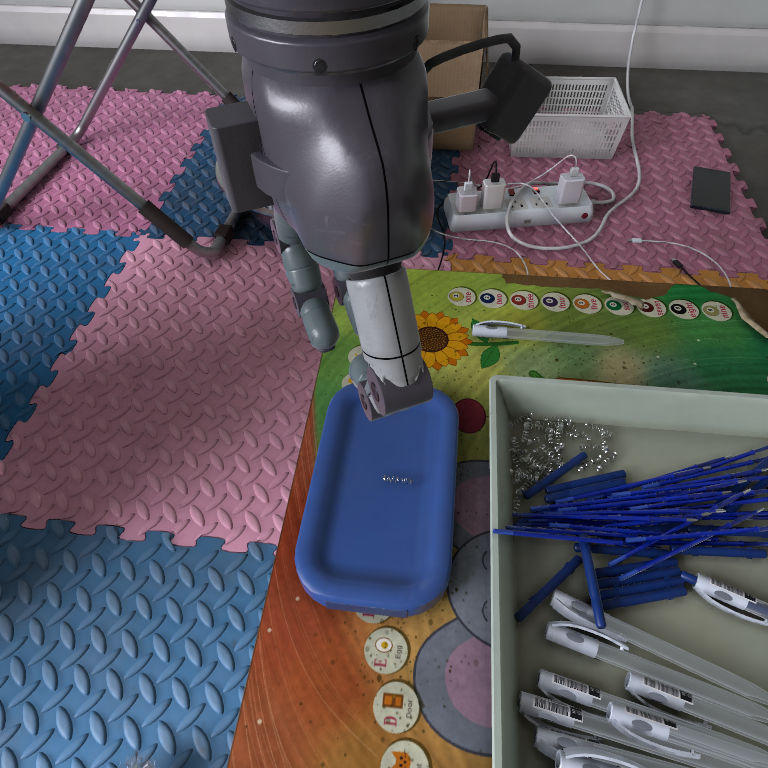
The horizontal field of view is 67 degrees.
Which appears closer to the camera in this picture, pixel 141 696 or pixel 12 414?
pixel 141 696

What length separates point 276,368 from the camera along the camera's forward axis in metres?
0.884

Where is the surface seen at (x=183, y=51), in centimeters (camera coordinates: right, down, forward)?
(-39.8, -66.0, 114.5)

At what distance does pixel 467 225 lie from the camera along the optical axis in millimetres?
1081

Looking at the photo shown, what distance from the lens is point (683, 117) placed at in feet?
4.468

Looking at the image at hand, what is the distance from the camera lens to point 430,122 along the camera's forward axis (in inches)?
7.75

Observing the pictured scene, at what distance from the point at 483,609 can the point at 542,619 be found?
35 millimetres

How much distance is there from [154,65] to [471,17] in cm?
90.5

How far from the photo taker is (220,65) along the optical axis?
159.7 centimetres

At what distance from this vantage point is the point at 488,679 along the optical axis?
32.7cm

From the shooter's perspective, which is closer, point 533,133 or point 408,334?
point 408,334

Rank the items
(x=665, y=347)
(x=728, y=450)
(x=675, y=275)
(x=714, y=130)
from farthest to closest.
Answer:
1. (x=714, y=130)
2. (x=675, y=275)
3. (x=665, y=347)
4. (x=728, y=450)

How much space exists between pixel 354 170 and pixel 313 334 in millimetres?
127

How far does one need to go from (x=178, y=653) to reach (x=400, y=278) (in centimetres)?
58.4

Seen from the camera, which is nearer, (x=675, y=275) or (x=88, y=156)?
(x=88, y=156)

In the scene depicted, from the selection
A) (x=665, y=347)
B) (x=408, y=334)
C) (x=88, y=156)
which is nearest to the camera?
(x=408, y=334)

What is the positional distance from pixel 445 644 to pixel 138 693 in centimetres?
42.9

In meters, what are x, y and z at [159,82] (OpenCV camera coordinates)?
(-0.597, -0.802, 1.535)

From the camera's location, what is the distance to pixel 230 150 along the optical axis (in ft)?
0.600

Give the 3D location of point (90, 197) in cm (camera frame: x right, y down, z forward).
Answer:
(-60.2, -38.2, 118.2)

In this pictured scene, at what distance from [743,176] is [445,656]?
50.61 inches

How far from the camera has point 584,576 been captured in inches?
14.18

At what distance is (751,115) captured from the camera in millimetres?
1381
